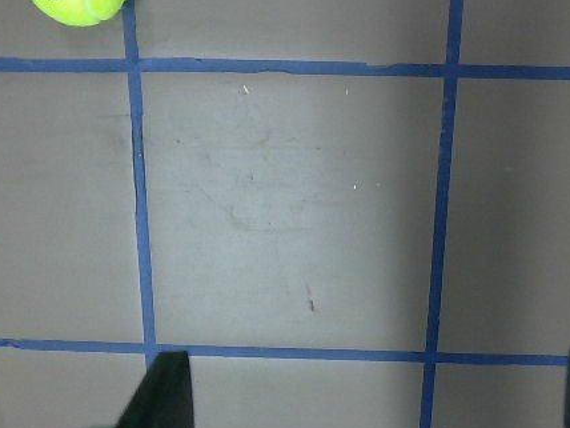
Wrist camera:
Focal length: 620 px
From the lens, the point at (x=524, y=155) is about 471 mm away.
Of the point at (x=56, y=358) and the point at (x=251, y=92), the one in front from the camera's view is the point at (x=251, y=92).
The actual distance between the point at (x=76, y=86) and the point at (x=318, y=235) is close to 220 mm.
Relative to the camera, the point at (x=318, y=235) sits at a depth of 505 mm.
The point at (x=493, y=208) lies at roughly 485 mm from the camera.
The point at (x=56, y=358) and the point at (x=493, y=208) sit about 393 mm from each other.
